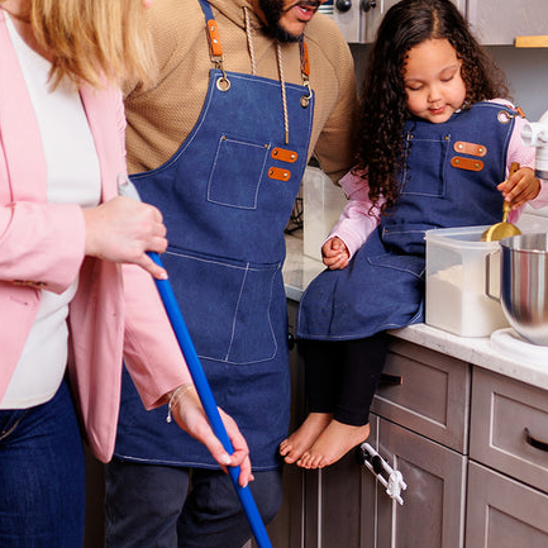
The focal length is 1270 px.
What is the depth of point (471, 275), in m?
2.06
